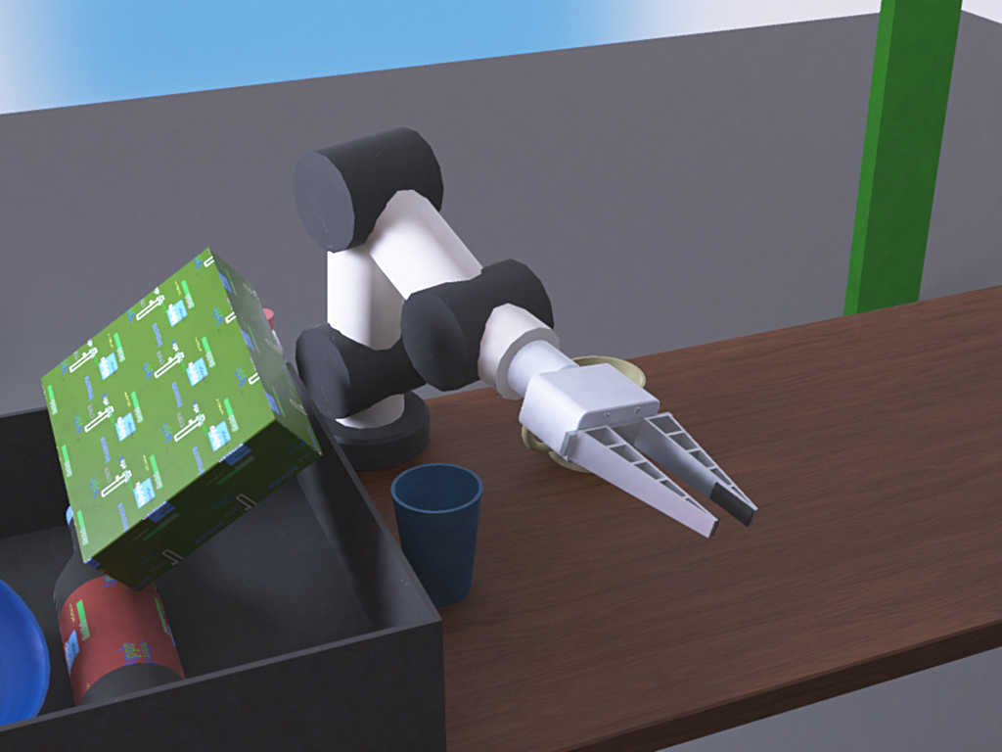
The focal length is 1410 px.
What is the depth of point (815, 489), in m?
1.29
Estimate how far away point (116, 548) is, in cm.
100.0
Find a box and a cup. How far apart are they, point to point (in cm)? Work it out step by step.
Box: pixel (175, 422), depth ≈ 102.3 cm
Cup: pixel (439, 533), depth ≈ 109.8 cm
Difference across the image ≈ 20.8 cm
Depth difference = 109.8 − 102.3 = 7.5 cm
Straight-line distance = √(difference across the image² + depth difference²) = √(20.8² + 7.5²) = 22.1 cm
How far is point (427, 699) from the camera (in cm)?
96.0
